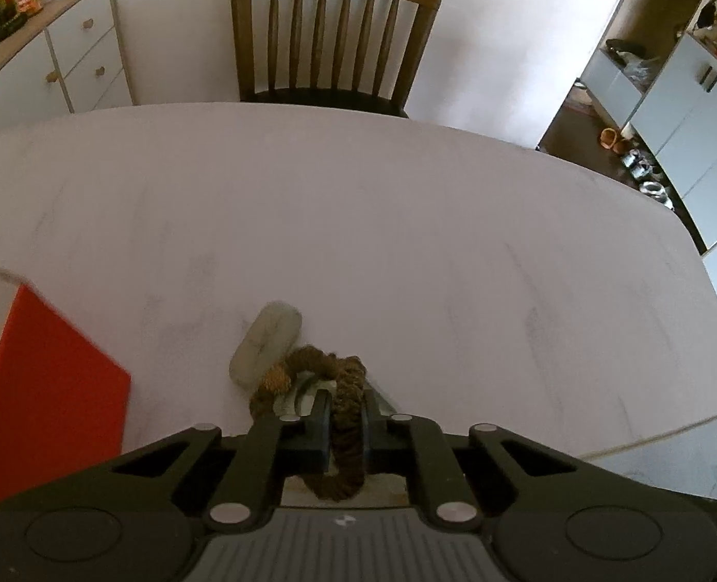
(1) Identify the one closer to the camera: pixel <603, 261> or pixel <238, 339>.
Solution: pixel <238, 339>
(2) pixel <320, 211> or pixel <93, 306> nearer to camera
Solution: pixel <93, 306>
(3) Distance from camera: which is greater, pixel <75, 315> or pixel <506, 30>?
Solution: pixel <506, 30>
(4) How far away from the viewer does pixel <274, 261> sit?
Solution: ~24 centimeters
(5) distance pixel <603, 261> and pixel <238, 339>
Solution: ~31 centimeters
